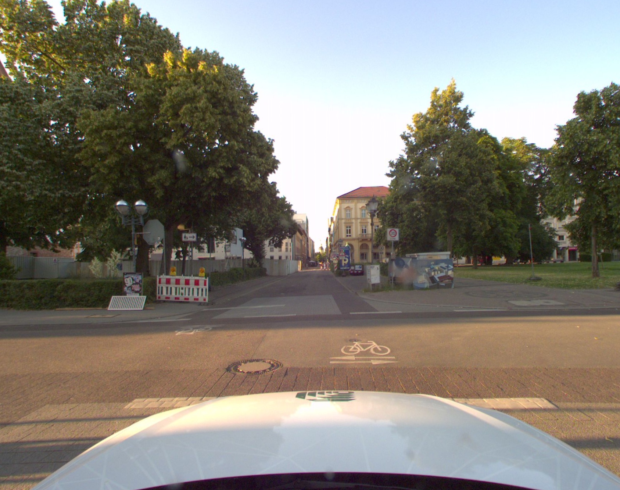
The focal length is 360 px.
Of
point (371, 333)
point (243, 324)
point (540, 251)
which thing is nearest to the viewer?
point (371, 333)

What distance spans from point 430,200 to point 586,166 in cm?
1132

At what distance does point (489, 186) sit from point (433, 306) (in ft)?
65.7

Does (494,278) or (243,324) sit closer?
(243,324)

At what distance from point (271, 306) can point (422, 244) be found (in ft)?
163

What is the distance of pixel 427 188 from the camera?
27129 mm

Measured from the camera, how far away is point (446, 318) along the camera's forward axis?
8480 mm

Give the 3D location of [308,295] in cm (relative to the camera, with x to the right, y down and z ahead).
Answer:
(-5, 234, 1646)

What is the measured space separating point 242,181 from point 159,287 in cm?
572

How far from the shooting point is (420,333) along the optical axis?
6744 millimetres

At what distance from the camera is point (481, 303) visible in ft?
37.5

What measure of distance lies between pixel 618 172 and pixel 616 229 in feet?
9.24

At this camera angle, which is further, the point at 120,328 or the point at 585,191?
the point at 585,191

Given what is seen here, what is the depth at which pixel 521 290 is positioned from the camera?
566 inches

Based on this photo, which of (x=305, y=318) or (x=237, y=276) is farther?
(x=237, y=276)

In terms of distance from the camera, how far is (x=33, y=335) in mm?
8244

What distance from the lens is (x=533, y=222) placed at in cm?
4639

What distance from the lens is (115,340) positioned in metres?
7.12

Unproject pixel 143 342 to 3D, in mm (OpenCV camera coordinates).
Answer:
(-3191, 1852, 6917)

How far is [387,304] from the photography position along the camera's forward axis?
12.0m

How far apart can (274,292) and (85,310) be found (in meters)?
9.36

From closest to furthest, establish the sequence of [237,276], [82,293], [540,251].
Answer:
[82,293], [237,276], [540,251]

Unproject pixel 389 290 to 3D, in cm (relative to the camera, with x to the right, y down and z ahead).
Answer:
(370, 212, 1635)
